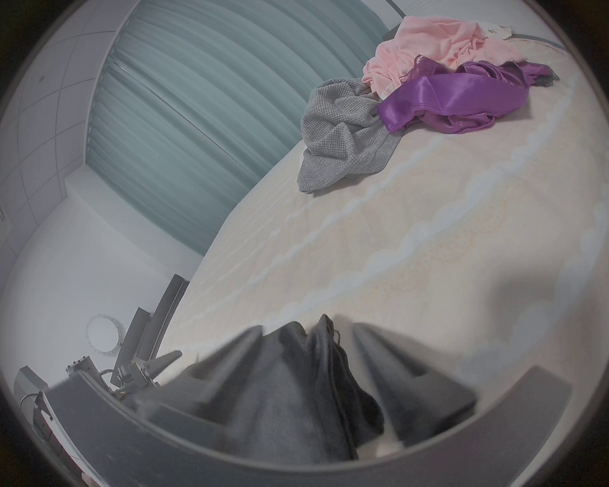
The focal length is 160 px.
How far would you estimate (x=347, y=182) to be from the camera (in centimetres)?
19.2

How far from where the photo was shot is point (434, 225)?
0.086 m

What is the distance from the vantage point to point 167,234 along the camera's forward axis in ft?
6.568

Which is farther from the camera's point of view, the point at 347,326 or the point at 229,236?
the point at 229,236

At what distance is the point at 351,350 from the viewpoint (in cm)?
6.8

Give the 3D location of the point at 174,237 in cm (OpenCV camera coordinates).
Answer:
(-191.8, -9.4, 205.3)

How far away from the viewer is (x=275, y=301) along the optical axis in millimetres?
159

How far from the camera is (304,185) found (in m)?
0.225

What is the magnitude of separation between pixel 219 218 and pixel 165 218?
872 millimetres

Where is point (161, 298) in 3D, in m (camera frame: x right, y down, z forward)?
(-1.842, 0.701, 1.654)

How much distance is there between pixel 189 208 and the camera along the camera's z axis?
173.0cm

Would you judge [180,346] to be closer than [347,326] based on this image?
No

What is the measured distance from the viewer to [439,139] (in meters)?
0.116

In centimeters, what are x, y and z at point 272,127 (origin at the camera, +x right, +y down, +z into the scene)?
(-25.8, -94.4, 115.9)

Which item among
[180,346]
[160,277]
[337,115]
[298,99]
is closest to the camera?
[337,115]

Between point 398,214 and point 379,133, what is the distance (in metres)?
0.136

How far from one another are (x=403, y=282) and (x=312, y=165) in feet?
0.668

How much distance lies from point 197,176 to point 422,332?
1948mm

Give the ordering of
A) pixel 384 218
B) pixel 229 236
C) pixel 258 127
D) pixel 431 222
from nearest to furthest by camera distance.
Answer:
pixel 431 222 < pixel 384 218 < pixel 229 236 < pixel 258 127

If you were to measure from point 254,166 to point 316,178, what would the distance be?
1.416 meters

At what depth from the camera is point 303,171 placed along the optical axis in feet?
0.801

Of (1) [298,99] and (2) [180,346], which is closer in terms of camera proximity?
(2) [180,346]

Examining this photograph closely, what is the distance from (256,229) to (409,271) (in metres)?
0.338
